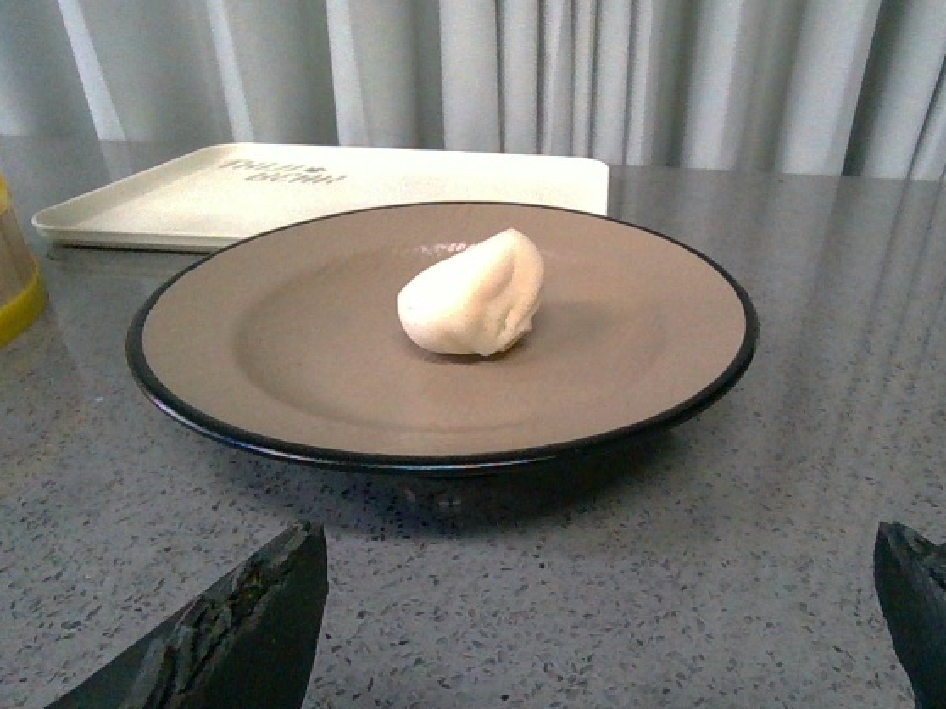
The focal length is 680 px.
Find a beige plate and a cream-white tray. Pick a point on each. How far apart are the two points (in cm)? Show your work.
Beige plate: pixel (277, 348), depth: about 25.8 cm
Cream-white tray: pixel (209, 199), depth: about 54.3 cm
Gap across the image: about 21.4 cm
Depth gap = 54.3 - 25.8 = 28.5 cm
Straight-line distance = sqrt(gap across the image^2 + depth gap^2) = sqrt(21.4^2 + 28.5^2) = 35.6 cm
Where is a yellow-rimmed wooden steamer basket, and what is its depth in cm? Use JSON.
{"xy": [16, 289], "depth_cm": 33.0}
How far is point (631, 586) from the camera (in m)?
0.19
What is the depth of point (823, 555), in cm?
20.5
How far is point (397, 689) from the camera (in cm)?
16.3
